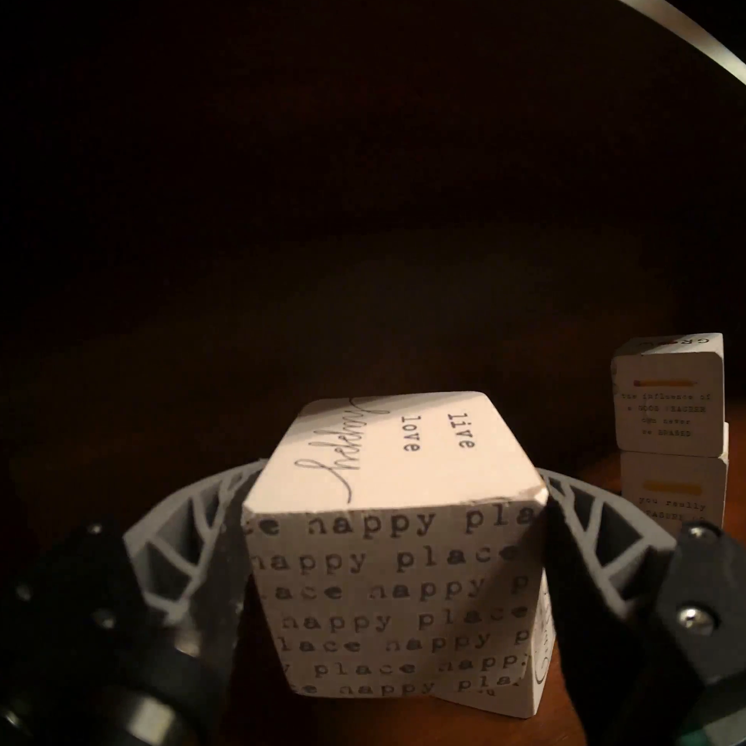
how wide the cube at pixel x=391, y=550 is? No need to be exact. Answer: 7 centimeters
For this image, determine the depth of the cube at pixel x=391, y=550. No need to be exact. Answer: 9 centimeters
